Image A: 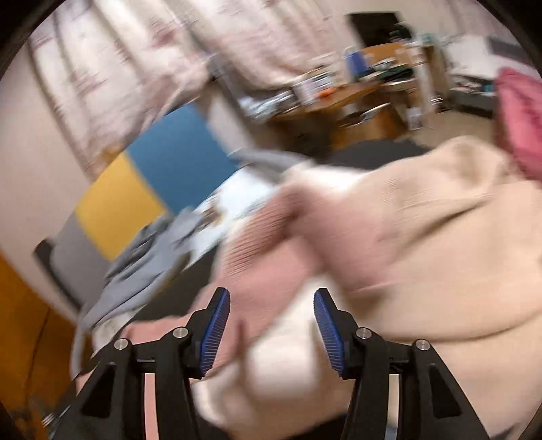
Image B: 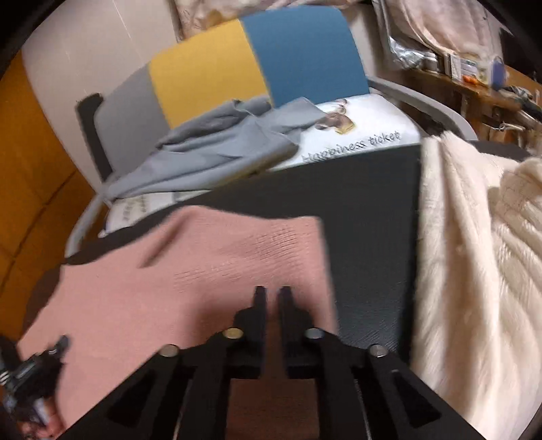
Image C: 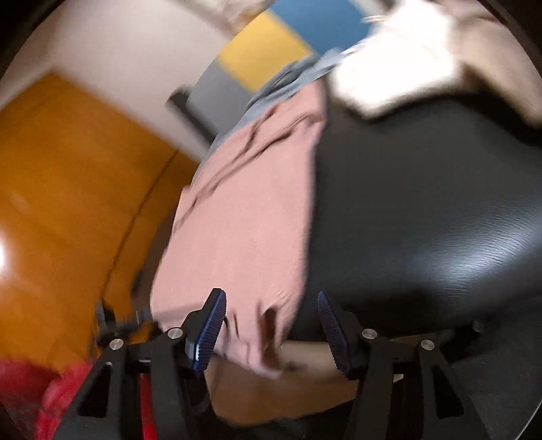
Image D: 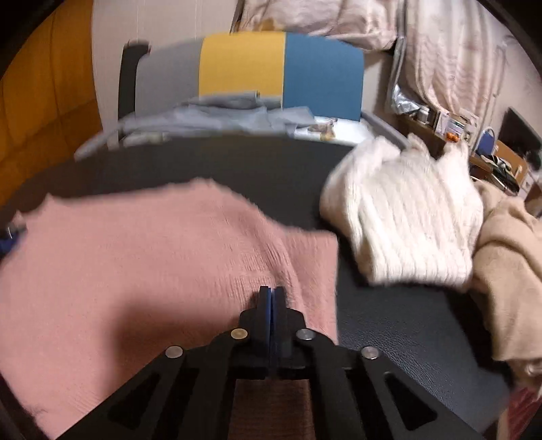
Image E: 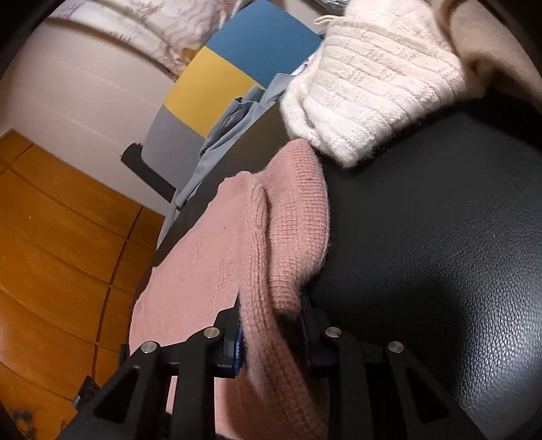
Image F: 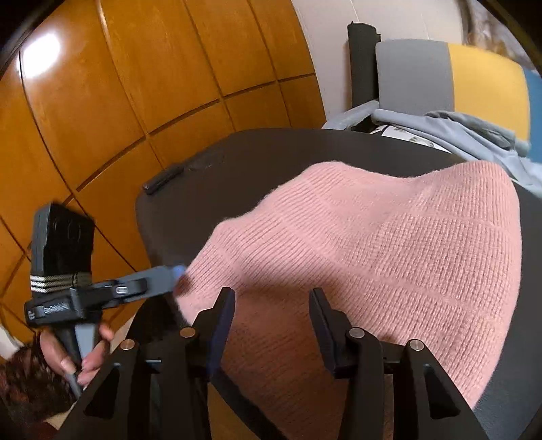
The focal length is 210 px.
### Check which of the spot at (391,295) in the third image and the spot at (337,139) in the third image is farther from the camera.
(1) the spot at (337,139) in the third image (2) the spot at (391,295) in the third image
(1)

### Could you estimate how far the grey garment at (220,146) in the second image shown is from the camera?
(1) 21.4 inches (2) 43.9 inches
(1)

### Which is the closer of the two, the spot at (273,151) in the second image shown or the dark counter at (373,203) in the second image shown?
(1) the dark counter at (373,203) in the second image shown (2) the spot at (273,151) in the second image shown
(1)

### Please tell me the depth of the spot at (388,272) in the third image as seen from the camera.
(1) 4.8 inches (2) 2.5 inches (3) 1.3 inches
(1)

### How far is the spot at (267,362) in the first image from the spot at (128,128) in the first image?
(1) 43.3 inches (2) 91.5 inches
(1)

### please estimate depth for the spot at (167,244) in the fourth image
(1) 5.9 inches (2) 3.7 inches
(1)

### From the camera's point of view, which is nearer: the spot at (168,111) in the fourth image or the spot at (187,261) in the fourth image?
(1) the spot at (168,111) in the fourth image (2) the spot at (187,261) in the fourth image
(2)

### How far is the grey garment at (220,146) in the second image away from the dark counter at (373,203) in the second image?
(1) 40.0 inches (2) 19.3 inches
(2)

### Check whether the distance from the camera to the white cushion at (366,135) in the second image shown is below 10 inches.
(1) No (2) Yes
(1)

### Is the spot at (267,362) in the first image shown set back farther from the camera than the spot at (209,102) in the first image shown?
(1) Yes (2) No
(2)

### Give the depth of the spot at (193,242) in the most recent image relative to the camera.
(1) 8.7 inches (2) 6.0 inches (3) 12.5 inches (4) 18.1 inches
(3)

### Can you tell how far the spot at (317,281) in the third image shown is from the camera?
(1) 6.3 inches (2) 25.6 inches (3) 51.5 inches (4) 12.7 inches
(1)

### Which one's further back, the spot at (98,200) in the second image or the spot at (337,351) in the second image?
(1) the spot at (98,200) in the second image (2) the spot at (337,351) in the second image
(1)

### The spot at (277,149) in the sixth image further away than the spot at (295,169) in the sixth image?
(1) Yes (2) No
(1)

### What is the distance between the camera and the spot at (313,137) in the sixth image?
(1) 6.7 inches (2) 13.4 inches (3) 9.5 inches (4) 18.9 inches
(4)

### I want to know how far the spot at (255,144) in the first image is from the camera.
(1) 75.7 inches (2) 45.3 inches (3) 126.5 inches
(2)

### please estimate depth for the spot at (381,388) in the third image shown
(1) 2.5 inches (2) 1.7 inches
(2)

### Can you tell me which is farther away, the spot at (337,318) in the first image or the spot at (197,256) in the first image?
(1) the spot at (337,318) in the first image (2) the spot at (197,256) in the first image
(2)

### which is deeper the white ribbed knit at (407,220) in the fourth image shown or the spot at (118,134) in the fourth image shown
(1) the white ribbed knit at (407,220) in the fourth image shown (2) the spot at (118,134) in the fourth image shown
(2)

